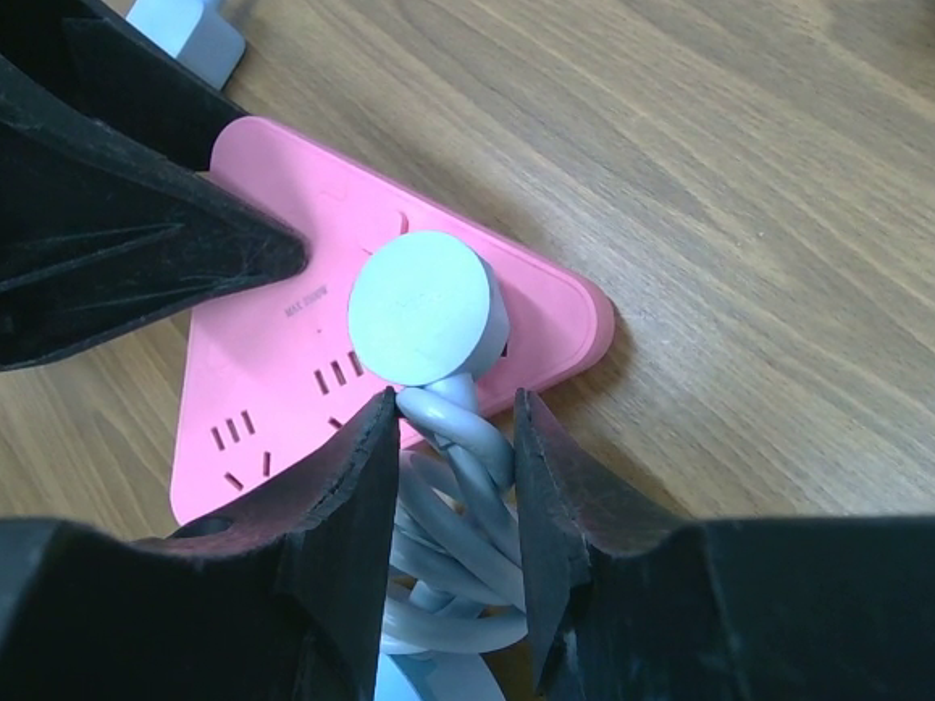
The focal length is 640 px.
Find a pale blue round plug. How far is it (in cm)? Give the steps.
Pixel: (417, 309)
Opposite edges: (350, 341), (498, 284)
Size in pixels = √((498 − 350)² + (341 − 284)²) = 159 px
Real size ≈ 3.7 cm
Distance = focal length × real size / size in pixels = 640 × 3.7 / 159 = 14.9 cm
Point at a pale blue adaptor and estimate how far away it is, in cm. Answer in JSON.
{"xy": [189, 21], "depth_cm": 25.3}
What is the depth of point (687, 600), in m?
0.034
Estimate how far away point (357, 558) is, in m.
0.085
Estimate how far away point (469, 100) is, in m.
0.227
